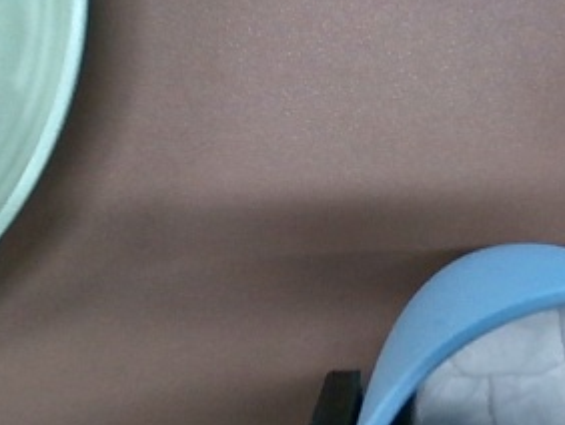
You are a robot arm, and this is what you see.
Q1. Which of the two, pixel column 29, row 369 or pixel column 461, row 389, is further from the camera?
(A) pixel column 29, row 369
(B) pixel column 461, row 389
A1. (A) pixel column 29, row 369

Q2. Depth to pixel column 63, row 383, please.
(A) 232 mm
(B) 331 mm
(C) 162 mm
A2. (A) 232 mm

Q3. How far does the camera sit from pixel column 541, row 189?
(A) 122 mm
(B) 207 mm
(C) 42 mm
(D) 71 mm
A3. (B) 207 mm

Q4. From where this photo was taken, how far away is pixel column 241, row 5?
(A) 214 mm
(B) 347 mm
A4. (A) 214 mm

